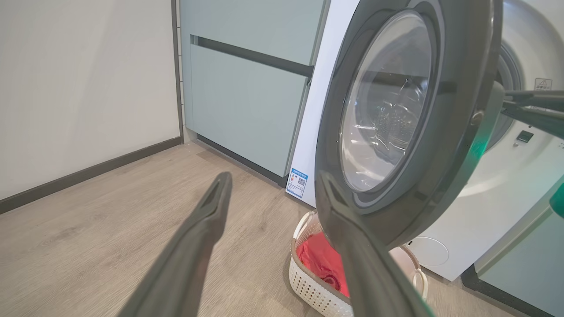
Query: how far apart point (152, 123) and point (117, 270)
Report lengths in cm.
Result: 58.1 cm
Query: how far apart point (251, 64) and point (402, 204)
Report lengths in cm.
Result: 64.5 cm
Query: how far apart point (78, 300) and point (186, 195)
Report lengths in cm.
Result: 39.5 cm
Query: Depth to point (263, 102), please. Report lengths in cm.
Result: 74.0 cm
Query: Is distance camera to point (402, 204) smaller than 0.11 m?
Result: no
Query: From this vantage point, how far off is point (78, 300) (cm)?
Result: 46.2 cm
